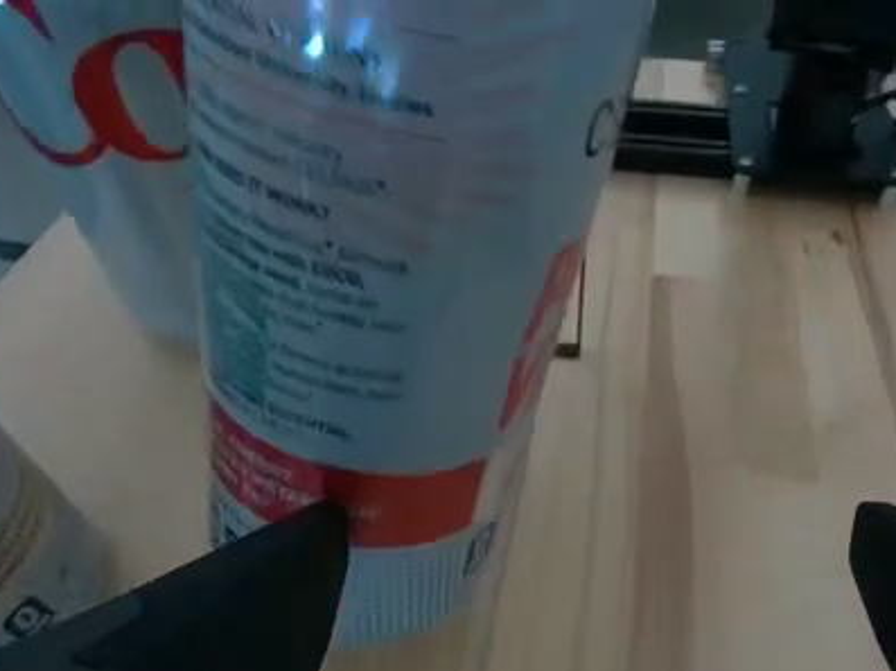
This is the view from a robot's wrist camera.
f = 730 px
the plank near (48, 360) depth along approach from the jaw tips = 12.5 cm
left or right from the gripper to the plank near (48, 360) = left
